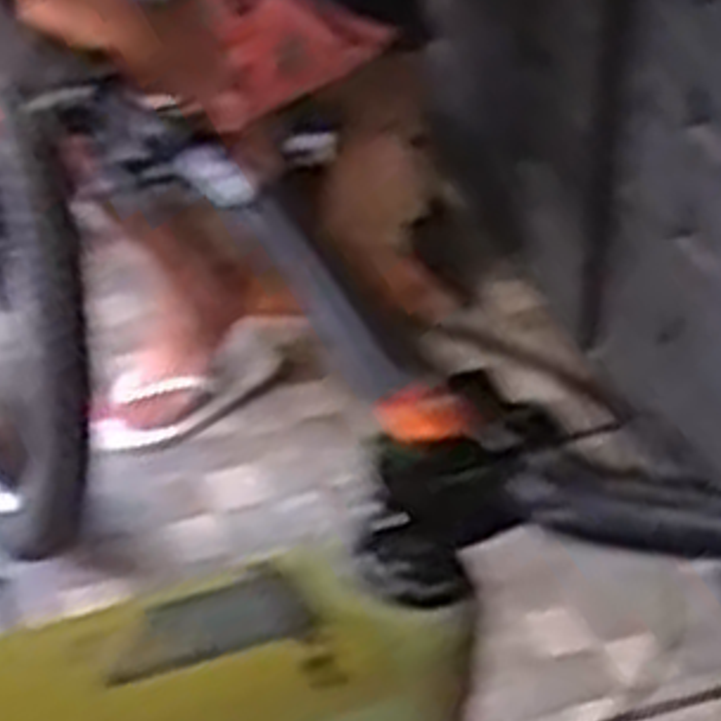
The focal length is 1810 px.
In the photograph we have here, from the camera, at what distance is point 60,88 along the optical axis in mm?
804

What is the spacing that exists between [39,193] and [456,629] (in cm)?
101.6

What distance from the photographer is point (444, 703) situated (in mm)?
696

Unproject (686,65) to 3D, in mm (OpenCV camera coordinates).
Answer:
(351, -318, 1944)

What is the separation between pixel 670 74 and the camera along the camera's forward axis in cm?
199.3

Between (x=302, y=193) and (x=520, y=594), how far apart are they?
0.724 meters

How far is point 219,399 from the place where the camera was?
2.209 meters

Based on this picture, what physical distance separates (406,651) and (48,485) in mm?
1265

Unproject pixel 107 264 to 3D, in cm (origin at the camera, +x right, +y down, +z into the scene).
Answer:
(-31.9, -12.1, 227.6)

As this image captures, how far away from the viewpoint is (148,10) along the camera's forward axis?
191.1 cm

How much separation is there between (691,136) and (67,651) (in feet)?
4.539

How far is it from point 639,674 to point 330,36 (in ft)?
2.579

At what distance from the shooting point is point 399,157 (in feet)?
7.634

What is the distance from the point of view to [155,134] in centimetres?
76.9

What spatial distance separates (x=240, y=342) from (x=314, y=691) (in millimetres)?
1607

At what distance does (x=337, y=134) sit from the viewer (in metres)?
2.329

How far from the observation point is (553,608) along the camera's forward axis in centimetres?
188.4

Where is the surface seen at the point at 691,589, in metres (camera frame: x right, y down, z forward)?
(0.339, 0.233, 1.899)
